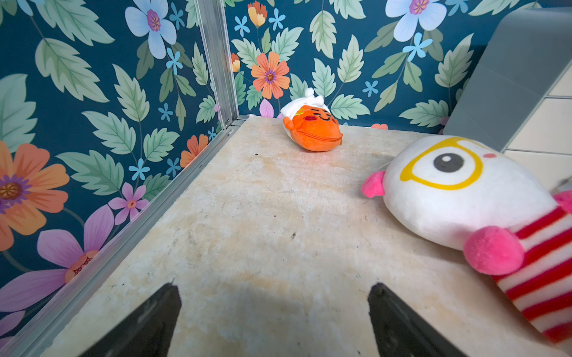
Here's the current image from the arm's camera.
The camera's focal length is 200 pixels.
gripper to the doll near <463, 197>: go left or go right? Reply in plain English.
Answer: Right, as far as I can tell.
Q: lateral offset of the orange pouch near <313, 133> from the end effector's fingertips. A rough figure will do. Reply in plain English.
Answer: Around 0.05 m right.
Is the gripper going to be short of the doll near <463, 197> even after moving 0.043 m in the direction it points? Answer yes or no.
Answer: yes
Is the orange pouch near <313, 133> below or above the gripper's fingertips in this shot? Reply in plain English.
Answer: In the shot, the orange pouch near <313, 133> is above the gripper's fingertips.
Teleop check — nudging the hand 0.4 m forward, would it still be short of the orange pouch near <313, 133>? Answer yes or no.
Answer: no
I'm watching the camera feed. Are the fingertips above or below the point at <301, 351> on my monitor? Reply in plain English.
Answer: In the image, the fingertips are above the point at <301, 351>.
